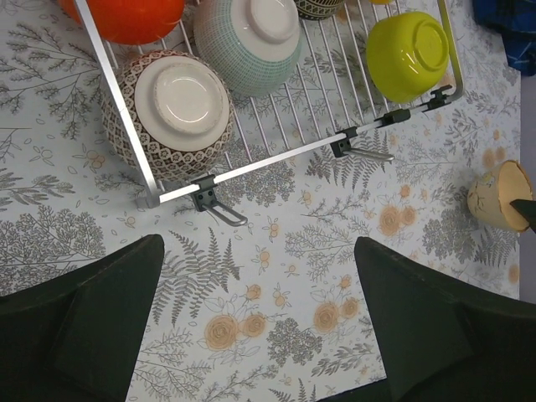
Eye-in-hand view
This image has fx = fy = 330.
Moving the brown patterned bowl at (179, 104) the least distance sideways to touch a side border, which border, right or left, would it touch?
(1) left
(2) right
1
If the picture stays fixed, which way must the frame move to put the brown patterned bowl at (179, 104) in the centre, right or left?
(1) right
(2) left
2
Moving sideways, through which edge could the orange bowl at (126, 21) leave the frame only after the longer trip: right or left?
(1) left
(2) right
2
